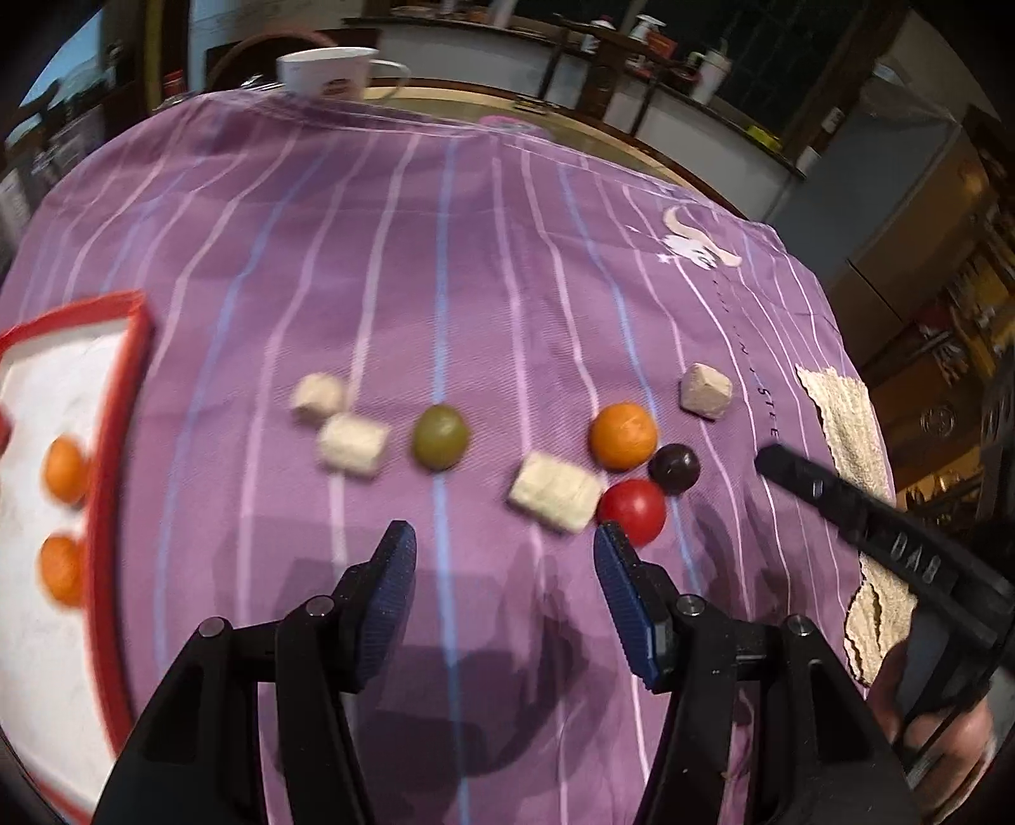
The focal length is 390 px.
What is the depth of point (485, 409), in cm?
19.1
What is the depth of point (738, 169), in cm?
114.0
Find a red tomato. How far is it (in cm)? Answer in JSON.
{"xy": [635, 502], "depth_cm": 16.3}
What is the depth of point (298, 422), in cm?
16.1
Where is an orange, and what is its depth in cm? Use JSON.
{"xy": [622, 433], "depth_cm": 18.0}
